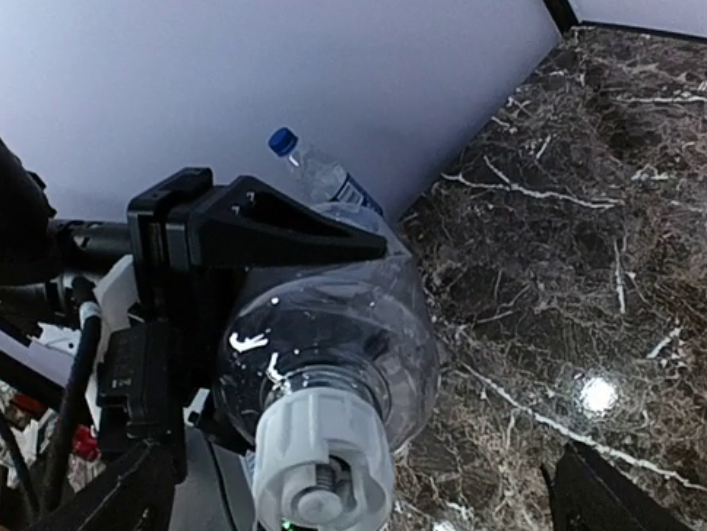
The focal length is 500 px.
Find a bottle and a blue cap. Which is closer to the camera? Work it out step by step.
Bottle: at (327, 350), depth ≈ 13.5 cm
Blue cap: at (282, 142), depth ≈ 55.8 cm
Depths: 13.5 < 55.8
Answer: bottle
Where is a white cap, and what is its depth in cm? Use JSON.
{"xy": [325, 474], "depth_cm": 9.7}
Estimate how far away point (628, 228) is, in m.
0.469
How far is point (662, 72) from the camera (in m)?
0.555
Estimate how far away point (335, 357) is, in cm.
13.2
